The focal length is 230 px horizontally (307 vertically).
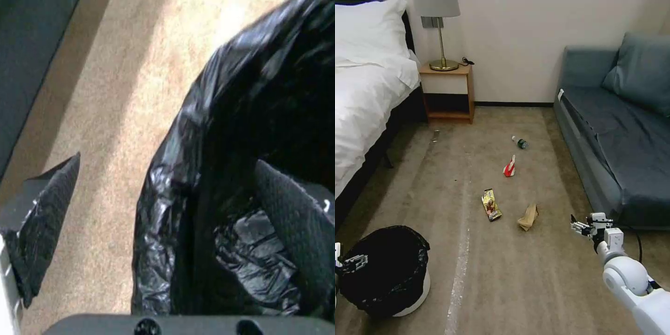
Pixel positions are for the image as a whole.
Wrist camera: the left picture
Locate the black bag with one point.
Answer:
[186, 196]

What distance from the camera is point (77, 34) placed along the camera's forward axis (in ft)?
1.80

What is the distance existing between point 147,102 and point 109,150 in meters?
0.11

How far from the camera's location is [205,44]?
50.6 cm

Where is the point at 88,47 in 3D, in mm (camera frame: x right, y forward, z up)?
(-195, 535, 220)

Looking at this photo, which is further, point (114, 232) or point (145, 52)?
point (145, 52)

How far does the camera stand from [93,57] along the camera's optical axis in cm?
52.6

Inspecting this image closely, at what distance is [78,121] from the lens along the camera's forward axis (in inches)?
18.91

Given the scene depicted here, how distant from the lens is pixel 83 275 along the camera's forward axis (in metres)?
0.39

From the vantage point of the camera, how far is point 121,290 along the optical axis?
38.3 centimetres

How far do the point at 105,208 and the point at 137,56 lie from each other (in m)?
0.27

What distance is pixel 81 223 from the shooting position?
416 mm

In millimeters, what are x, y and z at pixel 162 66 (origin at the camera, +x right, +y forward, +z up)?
(-12, 501, 169)

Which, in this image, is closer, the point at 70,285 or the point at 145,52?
the point at 70,285

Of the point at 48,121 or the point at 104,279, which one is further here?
the point at 48,121

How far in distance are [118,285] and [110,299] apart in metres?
0.02

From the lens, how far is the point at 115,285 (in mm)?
385

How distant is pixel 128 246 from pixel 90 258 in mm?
72
